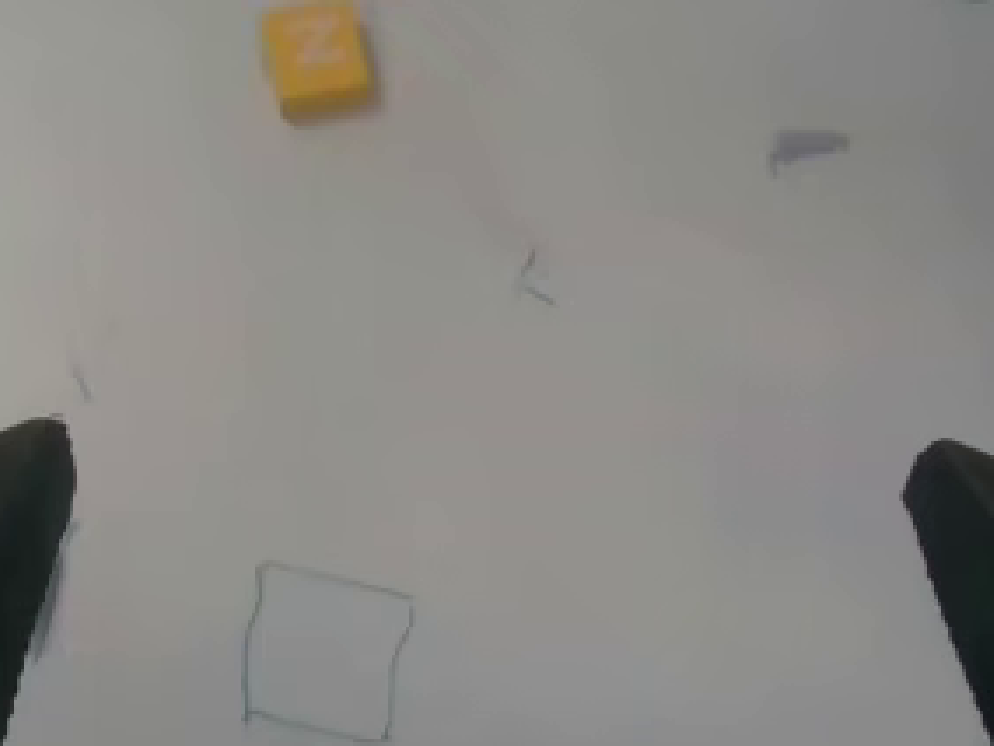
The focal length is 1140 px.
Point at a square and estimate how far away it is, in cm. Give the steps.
Pixel: (327, 632)
Edge pixels: (309, 729), (338, 577)
Apparent size = √((338 − 309)² + (729 − 577)²) = 155 px
True size ≈ 4.8 cm
Depth = focal length × true size / apparent size = 1140 × 4.8 / 155 = 35.3 cm
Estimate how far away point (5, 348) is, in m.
0.357
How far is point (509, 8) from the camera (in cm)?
37.9
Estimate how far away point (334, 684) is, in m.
0.357
